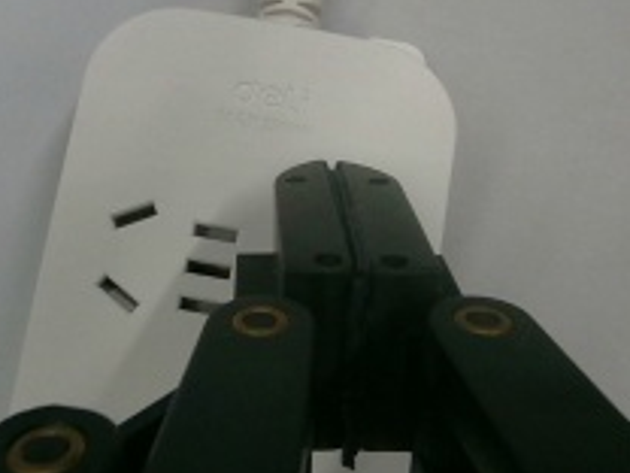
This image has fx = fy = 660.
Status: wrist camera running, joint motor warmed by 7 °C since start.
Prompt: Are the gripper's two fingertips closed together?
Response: Yes, the two fingertips are pressed together.

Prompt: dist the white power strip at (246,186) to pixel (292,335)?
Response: About 4.9 centimeters.

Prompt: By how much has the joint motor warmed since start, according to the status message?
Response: The joint motor has warmed by 7 °C since start.

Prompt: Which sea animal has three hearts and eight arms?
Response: An octopus has three hearts and eight arms.

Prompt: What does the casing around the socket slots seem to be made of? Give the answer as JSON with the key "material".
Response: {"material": "plastic"}

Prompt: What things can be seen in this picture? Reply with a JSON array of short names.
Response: ["power strip", "power cord", "robot gripper", "plain pale surface"]

